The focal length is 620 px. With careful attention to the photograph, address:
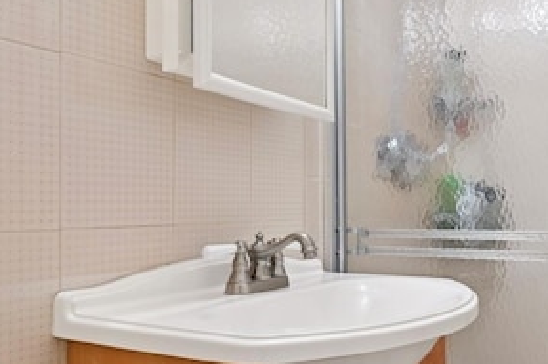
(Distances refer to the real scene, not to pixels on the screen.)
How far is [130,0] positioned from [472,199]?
89 cm

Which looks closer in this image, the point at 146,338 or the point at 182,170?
the point at 146,338

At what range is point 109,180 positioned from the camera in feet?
3.70

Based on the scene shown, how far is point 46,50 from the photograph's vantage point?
1038mm

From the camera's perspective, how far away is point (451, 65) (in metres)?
1.53

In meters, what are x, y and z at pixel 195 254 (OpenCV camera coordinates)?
(-0.15, 0.15, 1.31)

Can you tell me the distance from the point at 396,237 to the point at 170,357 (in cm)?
90

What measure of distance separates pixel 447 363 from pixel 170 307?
791mm

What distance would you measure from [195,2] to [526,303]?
3.26ft

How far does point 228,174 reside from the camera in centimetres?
140

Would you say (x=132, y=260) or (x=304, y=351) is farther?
(x=132, y=260)

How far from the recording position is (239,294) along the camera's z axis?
123 centimetres

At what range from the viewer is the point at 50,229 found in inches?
40.8

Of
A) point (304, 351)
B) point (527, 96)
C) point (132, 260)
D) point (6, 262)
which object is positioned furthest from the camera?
point (527, 96)

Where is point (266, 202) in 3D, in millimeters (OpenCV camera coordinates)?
(-11, 52, 1530)

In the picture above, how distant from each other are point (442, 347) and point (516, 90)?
638 mm

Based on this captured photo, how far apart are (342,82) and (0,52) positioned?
0.98m

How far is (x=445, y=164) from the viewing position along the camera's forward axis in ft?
5.02

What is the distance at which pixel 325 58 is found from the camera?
1.64 meters

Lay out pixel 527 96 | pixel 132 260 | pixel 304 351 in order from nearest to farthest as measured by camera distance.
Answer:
pixel 304 351
pixel 132 260
pixel 527 96

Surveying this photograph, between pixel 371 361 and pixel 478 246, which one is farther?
pixel 478 246

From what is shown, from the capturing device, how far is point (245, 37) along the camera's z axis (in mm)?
1355

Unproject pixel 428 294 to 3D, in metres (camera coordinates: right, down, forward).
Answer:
(0.32, 0.24, 1.24)
